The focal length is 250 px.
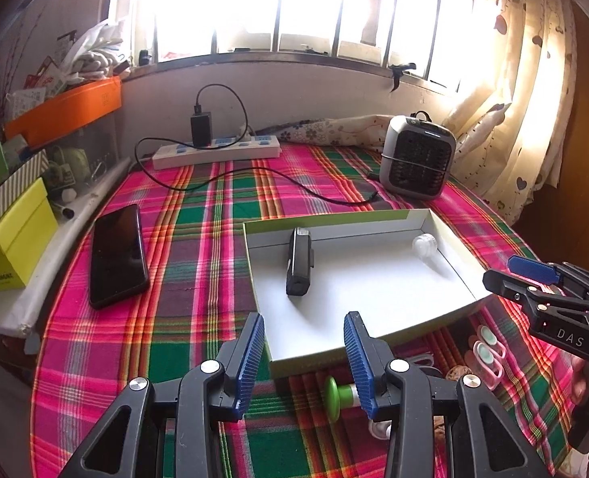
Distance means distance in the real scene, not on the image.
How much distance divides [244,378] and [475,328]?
24.4 cm

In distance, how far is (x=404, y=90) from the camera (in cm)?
53.1

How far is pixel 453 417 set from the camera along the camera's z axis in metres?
0.054

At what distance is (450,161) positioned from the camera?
0.329 meters

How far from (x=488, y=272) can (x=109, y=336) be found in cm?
32.7

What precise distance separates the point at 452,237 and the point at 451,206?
0.582 ft

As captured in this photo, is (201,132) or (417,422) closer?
(417,422)

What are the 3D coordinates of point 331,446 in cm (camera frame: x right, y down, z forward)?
(2.4, 13.8, 12.2)

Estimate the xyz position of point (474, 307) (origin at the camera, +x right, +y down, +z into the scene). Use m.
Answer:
(0.177, 0.065, 0.191)

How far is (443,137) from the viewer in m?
0.311

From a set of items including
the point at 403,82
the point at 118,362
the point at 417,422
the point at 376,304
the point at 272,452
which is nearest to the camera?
the point at 417,422

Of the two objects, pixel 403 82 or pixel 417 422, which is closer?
pixel 417 422

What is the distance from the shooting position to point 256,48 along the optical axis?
440 mm

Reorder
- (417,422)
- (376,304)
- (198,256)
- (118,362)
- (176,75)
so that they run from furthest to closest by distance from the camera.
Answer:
(176,75)
(198,256)
(376,304)
(118,362)
(417,422)

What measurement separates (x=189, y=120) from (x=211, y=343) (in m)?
0.512

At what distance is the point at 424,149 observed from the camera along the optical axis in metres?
0.331

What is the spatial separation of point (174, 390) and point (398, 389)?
0.076m

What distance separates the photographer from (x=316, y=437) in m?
0.127

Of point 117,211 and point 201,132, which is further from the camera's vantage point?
point 201,132

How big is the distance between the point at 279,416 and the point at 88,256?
0.283m

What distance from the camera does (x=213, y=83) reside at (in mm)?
458

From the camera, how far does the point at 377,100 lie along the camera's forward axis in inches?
21.37

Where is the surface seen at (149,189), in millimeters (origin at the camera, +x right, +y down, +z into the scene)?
(-242, -86, 360)
